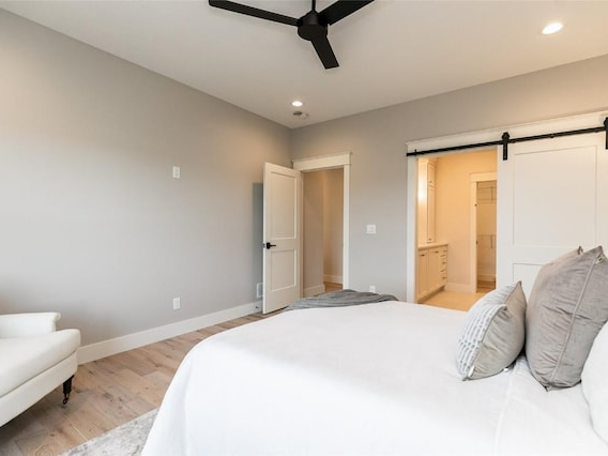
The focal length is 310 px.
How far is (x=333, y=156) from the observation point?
4393mm

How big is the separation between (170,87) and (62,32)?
954 mm

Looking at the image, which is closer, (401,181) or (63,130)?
(63,130)

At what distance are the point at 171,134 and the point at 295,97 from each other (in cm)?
148

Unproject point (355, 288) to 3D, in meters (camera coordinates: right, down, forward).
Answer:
(0.70, 0.81, 4.18)

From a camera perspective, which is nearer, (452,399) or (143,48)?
(452,399)

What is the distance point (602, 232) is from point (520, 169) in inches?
34.0

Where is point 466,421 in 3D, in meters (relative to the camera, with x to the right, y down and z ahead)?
(0.44, 0.52, 0.85)

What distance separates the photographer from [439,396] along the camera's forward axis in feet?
3.15

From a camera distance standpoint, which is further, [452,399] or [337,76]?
[337,76]

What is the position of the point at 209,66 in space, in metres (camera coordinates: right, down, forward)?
(-0.92, -1.57, 3.03)

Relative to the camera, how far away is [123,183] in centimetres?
292

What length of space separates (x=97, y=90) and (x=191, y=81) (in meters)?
0.93

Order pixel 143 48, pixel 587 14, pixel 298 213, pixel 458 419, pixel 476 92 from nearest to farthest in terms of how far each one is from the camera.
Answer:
pixel 458 419 < pixel 587 14 < pixel 143 48 < pixel 476 92 < pixel 298 213

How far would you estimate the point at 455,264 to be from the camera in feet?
18.7

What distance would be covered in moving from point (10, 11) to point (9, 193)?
1.34m

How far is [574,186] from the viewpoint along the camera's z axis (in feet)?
9.49

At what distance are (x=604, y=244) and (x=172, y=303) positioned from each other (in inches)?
164

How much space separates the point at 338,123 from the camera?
438 centimetres

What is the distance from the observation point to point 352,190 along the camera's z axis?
13.9 ft

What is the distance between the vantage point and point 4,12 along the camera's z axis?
7.43 feet

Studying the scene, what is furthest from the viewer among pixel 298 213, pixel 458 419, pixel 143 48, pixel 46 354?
pixel 298 213

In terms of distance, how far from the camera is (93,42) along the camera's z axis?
8.68 ft
